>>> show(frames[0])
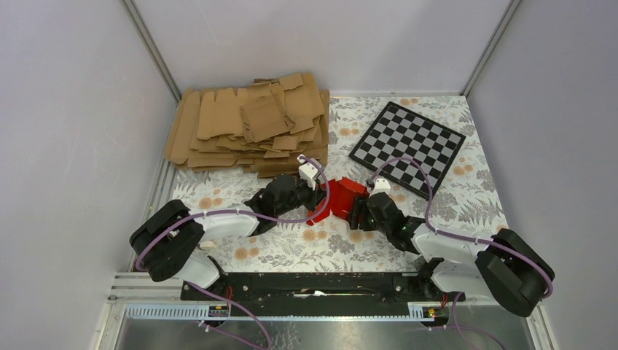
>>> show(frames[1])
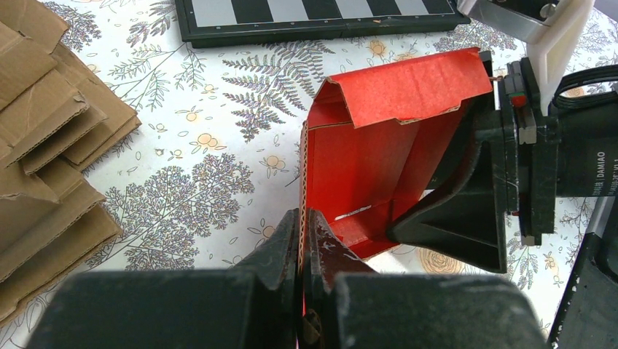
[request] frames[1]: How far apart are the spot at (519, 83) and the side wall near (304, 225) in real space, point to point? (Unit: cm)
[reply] 13.5cm.
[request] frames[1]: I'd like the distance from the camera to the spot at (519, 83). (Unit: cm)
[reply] 15.9cm.
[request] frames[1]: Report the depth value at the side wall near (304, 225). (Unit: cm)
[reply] 11.7cm.
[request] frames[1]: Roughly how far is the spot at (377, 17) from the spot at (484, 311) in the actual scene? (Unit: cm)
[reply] 35.6cm.
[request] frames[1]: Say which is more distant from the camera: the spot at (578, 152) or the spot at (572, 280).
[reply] The spot at (572, 280).
